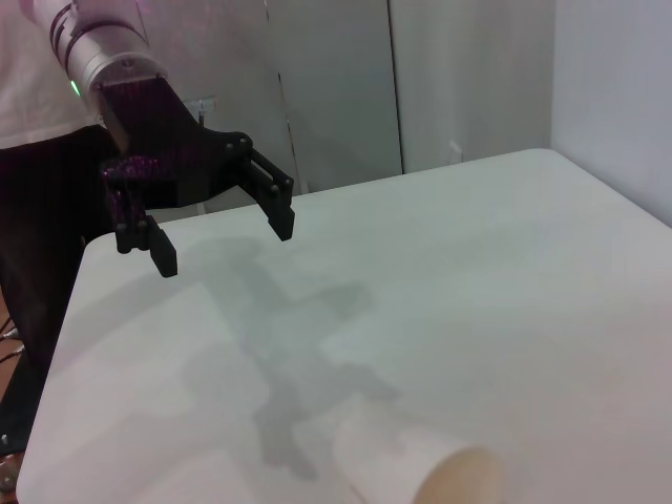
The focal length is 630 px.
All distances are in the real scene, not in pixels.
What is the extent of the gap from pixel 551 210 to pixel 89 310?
49.3cm

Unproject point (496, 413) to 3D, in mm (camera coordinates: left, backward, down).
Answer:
(-110, -458, 115)

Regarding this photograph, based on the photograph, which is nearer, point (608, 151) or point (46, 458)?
point (46, 458)

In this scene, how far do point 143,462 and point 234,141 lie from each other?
0.766 ft

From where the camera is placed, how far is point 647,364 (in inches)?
19.13

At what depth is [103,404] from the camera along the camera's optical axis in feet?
1.659

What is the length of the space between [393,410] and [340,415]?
3.9 cm

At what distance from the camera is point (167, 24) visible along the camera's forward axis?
141.8 centimetres

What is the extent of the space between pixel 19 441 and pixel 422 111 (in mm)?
1165

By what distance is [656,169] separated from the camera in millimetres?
663

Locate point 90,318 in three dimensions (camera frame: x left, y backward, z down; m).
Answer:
(0.240, -0.609, 0.062)

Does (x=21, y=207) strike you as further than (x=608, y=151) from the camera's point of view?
Yes

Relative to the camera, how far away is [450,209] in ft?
2.388

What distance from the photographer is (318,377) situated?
50.7 cm

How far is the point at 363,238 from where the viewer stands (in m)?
0.690

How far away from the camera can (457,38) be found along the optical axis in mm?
1137

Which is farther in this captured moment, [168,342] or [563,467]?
[168,342]

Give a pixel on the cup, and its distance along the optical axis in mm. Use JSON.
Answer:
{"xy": [420, 473], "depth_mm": 414}
